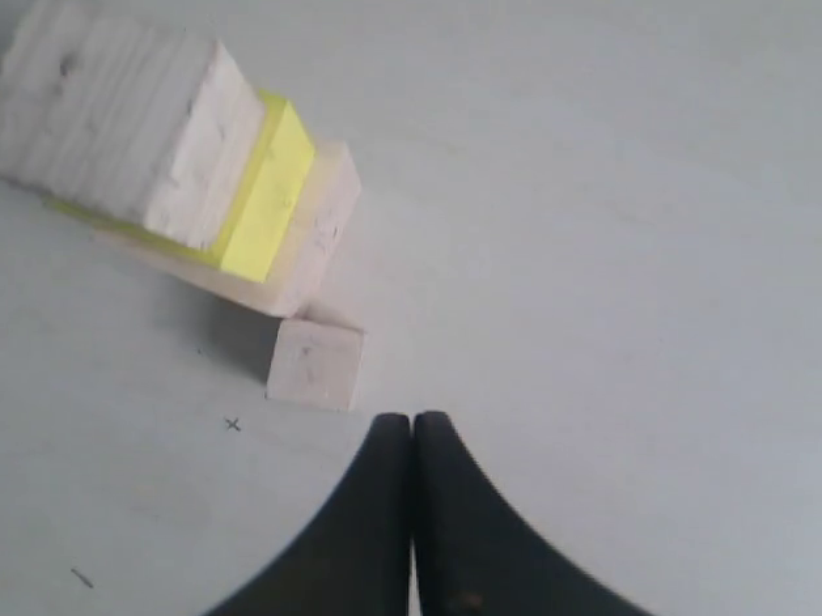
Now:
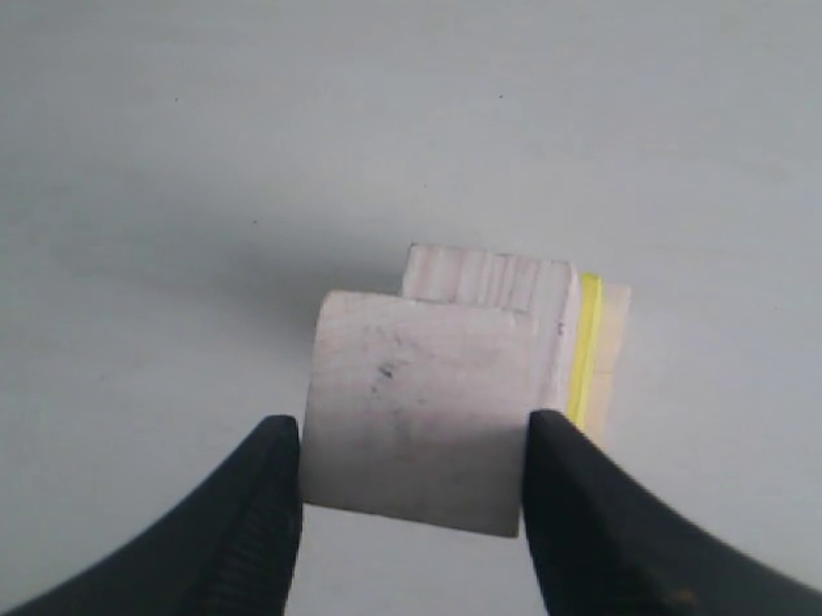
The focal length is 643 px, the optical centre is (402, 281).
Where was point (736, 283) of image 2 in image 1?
[461, 178]
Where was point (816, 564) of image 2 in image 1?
[468, 443]
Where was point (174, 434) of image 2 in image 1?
out of view
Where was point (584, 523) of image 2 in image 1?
on the gripper
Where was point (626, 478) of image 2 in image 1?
on the gripper
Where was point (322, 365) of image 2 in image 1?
moved
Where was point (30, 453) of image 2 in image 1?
out of view
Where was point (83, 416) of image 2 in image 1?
out of view
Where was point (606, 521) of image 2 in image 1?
on the gripper
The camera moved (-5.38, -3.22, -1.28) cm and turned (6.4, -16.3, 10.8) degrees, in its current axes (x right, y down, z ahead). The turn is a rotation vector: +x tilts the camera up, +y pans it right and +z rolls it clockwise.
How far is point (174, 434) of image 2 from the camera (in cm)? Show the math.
In image 1: out of view, so can't triangulate
Depth by eye ≈ 43.1 cm
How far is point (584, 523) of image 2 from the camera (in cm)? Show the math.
In image 1: it moves with the camera, so can't triangulate
Depth by eye ≈ 8.6 cm
